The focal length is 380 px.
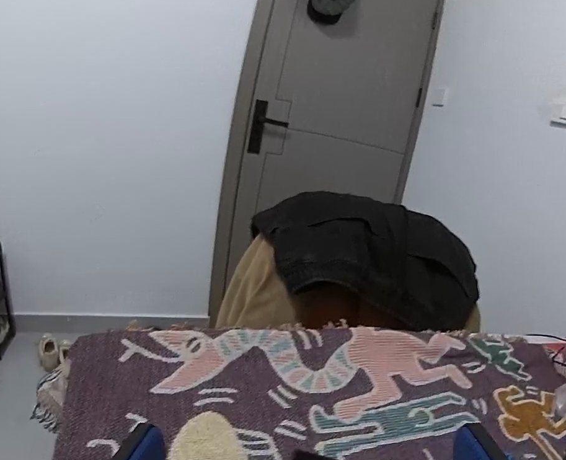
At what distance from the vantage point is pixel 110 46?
1352 millimetres

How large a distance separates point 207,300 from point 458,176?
1283 mm

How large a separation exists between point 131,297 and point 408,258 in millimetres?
1379

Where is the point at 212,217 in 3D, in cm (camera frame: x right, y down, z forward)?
(-31.1, -6.0, 169.4)

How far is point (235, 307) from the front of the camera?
0.70 meters

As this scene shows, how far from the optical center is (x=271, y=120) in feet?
5.32

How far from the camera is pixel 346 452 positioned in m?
0.32

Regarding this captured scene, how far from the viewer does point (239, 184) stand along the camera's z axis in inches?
65.84

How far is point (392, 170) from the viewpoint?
1.85 meters

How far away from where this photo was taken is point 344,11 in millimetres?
1538

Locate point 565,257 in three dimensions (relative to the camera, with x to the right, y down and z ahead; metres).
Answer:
(0.865, 0.034, 0.947)

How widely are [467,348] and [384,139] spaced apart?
1.41 m

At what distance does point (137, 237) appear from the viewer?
1624mm

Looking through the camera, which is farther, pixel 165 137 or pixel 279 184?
pixel 279 184

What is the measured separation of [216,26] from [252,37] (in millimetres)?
162

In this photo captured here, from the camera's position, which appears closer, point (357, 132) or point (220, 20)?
point (220, 20)

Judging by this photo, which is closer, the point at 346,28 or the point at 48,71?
the point at 48,71
